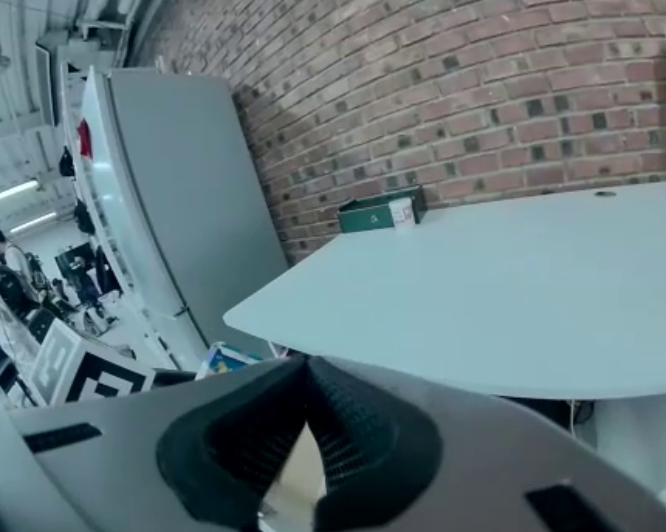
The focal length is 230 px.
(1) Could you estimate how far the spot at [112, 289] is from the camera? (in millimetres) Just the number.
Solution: 891
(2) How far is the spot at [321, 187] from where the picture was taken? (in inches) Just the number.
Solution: 36.6
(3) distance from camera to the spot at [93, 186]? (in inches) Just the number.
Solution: 28.3
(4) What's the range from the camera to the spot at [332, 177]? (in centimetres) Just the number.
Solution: 88.3
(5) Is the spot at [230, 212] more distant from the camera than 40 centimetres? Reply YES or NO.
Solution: YES
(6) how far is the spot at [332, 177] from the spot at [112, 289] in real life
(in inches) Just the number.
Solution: 47.9
